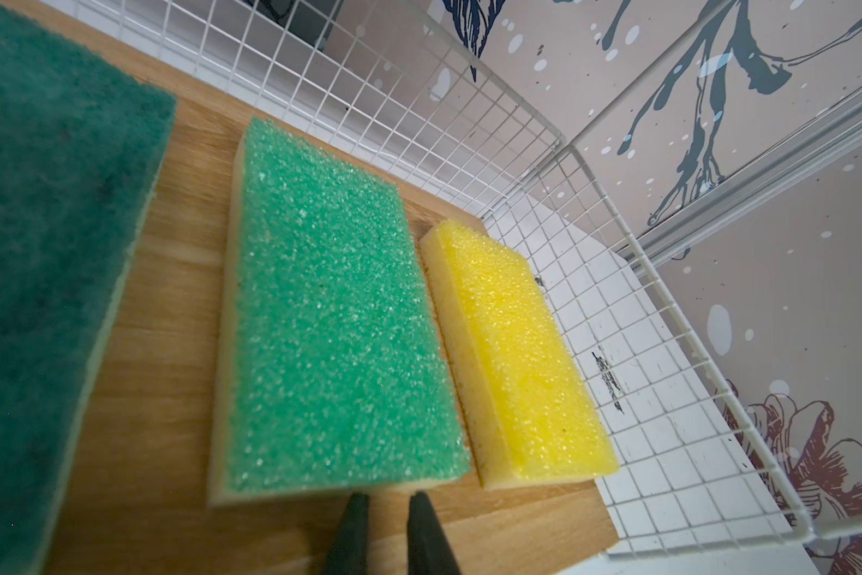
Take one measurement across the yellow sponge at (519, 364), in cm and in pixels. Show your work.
Actual size ≈ 11.5 cm
Edge pixels: (485, 235), (552, 484)
Size in pixels = √((552 - 485)² + (484 - 235)²) = 258 px
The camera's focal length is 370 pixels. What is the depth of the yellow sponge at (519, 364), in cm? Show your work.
Distance = focal length · actual size / size in pixels = 370 · 11.5 / 258 = 16.5 cm
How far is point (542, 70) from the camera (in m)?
0.371
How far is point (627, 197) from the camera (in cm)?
52.8
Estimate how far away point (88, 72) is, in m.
0.097
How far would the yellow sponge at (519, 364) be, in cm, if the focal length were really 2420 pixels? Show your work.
Distance = focal length · actual size / size in pixels = 2420 · 11.5 / 258 = 107.9 cm
